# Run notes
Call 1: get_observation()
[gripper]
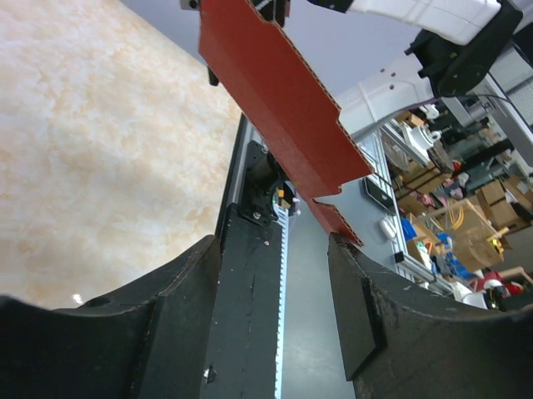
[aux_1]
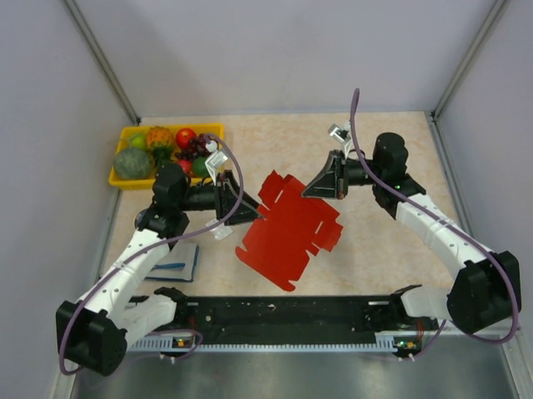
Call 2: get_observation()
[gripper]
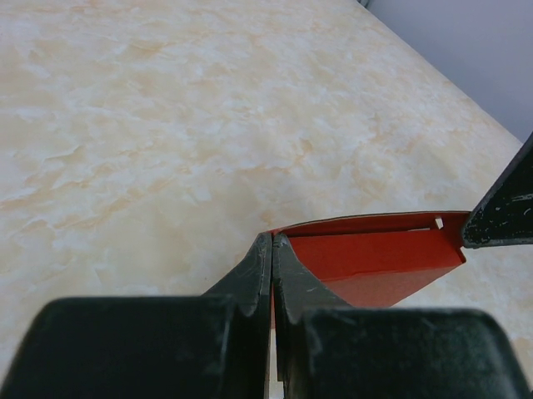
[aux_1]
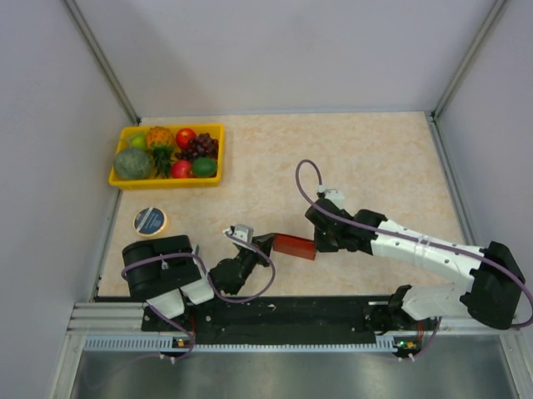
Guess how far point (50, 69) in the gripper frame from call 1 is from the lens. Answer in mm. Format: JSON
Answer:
{"result_mm": 450}
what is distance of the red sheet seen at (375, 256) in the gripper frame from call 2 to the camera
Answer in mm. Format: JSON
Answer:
{"result_mm": 170}
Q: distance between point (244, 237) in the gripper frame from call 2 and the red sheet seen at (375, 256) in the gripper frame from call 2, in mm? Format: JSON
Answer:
{"result_mm": 109}
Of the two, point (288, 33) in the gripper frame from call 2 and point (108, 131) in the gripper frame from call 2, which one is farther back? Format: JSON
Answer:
{"result": "point (288, 33) in the gripper frame from call 2"}
